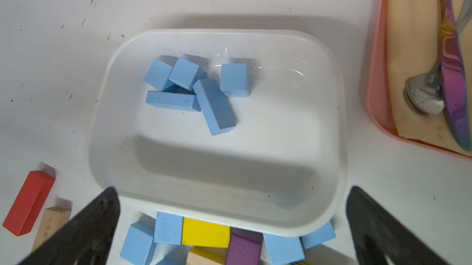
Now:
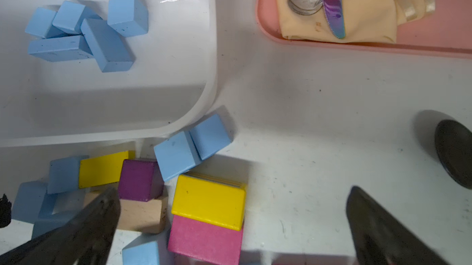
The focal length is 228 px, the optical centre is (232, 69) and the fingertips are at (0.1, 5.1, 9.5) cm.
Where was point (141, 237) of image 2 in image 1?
out of view
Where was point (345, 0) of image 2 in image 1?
[471, 106]
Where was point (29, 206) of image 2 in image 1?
[137, 250]
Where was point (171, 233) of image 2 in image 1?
out of view
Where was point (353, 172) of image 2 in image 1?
out of view
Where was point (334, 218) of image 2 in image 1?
out of view
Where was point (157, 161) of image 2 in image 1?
[264, 242]
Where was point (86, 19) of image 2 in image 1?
[199, 79]
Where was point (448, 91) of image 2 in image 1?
out of view
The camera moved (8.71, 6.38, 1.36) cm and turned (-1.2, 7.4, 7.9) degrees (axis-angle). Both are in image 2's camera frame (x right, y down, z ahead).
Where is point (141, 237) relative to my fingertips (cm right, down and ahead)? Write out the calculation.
In image 1: out of view, so can't triangulate
Depth ≈ 19.3 cm
Right of the camera ≈ -7.8 cm
Down from the camera ≈ 13.3 cm
From the fingertips = (right, down, depth) − fingertips = (-7.8, 13.3, 19.3) − (0.1, 5.1, 9.5) = (-7.9, 8.2, 9.8) cm
If I closed now, would that point be between the fingertips? no
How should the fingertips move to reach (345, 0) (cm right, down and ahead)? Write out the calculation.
In image 1: (471, 106)
Lens distortion: small
With the camera's turn undone = (471, 106) rotated by (1.2, -7.4, -7.9) degrees = (418, 70)
Parallax in x = 418 − 345 = 73 px
Pixels from centre = 418 − 232 = 186 px
Depth = (focal length × move right − pixels from centre × move ahead) ÷ parallax = (228 × 8.71 − 186 × 1.36) ÷ 73 = (1985.88 − 252.96) ÷ 73 = 1732.92 ÷ 73 = 23.7 cm
Right of the camera ≈ 11.8 cm
Down from the camera ≈ -6.7 cm
From the fingertips = (right, down, depth) − fingertips = (11.8, -6.7, 23.7) − (0.1, 5.1, 9.5) = (11.7, -11.8, 14.2) cm
If I closed now, would that point be between the fingertips? no
